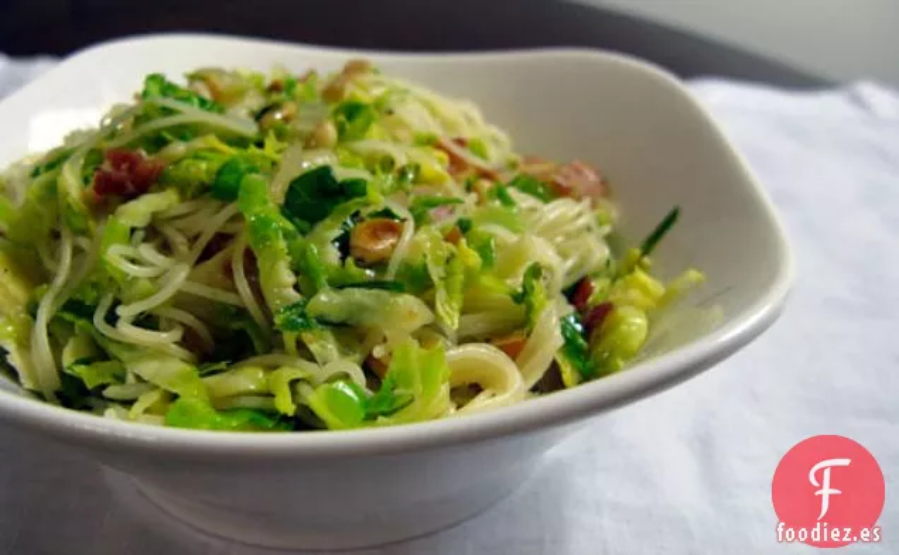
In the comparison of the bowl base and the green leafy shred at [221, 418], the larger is the bowl base.
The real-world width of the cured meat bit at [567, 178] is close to 0.5 inches.
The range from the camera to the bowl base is 13.4 inches.
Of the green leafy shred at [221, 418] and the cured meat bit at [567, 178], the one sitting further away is the cured meat bit.
